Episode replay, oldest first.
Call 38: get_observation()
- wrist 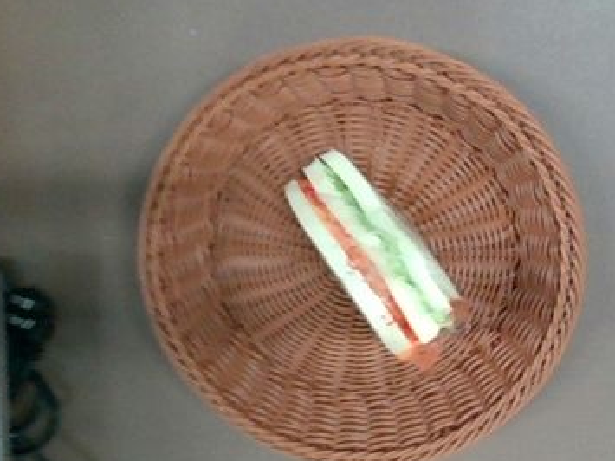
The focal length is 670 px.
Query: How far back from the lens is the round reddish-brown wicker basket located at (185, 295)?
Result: 480 millimetres
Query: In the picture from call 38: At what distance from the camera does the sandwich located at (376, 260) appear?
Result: 392 millimetres
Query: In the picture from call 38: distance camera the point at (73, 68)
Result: 491 millimetres
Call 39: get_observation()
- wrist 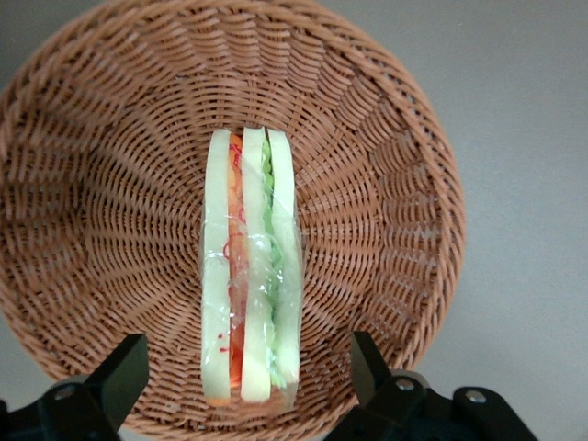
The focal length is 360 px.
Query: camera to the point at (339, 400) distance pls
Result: 244 millimetres
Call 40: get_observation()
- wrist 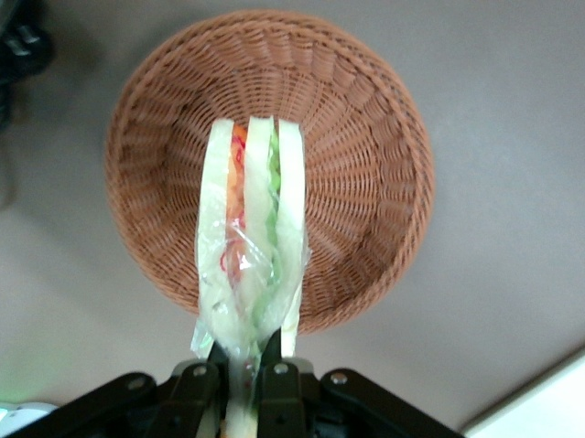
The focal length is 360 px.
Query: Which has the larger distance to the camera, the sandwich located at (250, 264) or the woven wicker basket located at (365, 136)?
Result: the woven wicker basket
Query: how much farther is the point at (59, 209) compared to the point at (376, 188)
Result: 56 millimetres
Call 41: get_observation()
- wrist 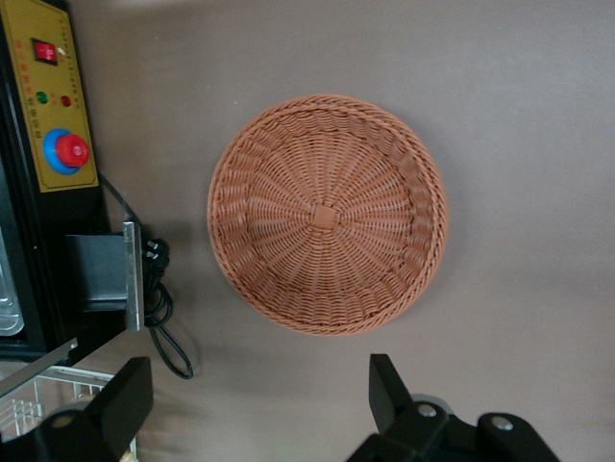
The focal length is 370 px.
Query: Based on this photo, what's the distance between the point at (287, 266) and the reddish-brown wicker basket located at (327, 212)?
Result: 95 millimetres
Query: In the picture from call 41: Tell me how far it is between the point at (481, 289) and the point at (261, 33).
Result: 430 millimetres
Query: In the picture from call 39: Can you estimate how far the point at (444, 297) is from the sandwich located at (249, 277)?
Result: 126 millimetres
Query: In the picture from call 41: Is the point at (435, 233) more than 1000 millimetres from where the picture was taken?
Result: no
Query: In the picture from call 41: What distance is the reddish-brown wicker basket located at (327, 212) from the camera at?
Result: 481 millimetres
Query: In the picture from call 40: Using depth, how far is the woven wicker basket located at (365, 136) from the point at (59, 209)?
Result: 346 millimetres
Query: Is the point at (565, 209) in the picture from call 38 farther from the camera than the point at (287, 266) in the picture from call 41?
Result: no
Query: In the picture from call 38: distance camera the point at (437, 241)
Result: 463 millimetres
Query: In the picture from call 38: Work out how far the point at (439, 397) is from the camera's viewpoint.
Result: 479 millimetres
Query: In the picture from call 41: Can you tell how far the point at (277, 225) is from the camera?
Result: 502 millimetres
